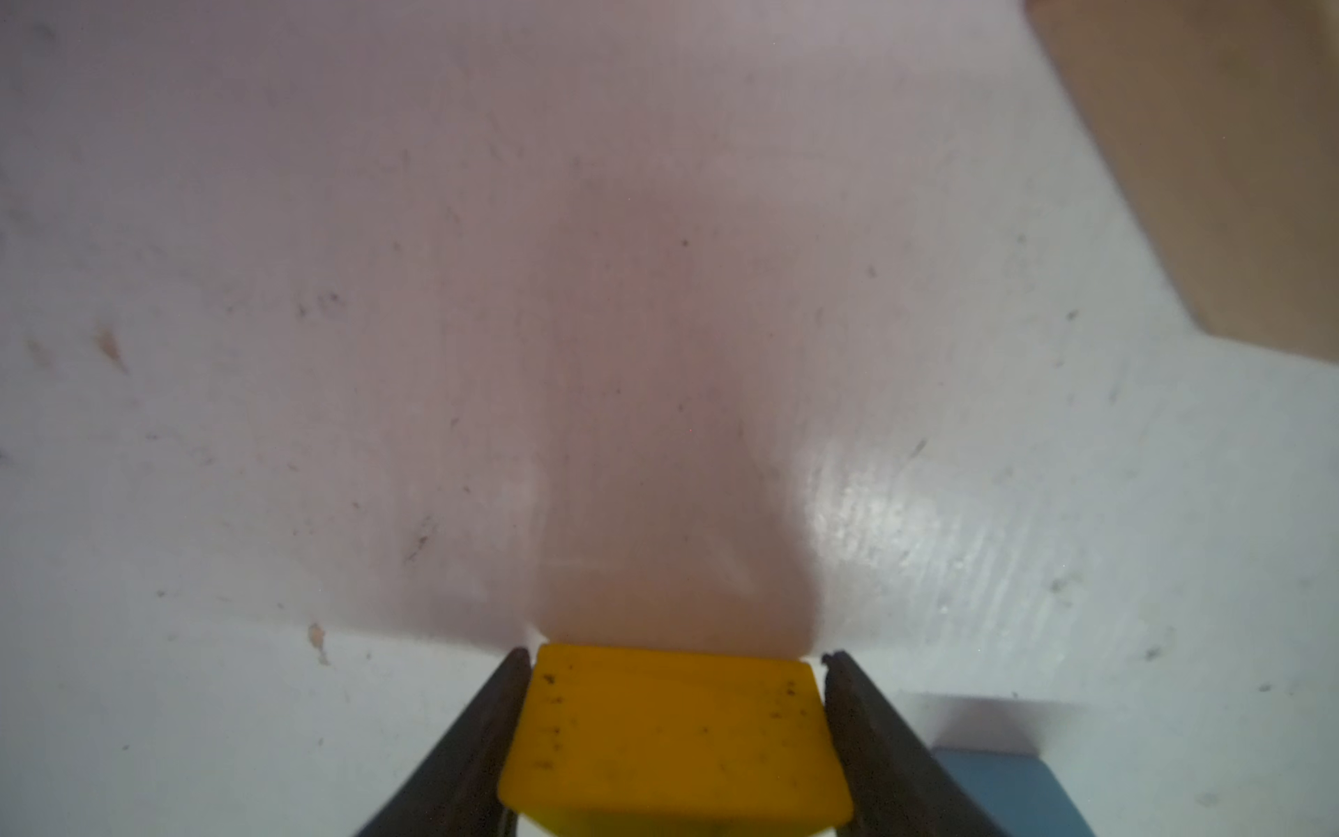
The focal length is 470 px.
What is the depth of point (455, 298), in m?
0.075
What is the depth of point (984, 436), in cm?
8.2
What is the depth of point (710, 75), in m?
0.064
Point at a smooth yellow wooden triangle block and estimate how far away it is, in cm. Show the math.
Location: (657, 745)
Opposite edges: (512, 740), (830, 740)
Span in pixels = 830 - 512 = 318 px
True span ≈ 5.6 cm
Distance from the camera = focal length * true span / span in pixels = 470 * 5.6 / 318 = 8.3 cm
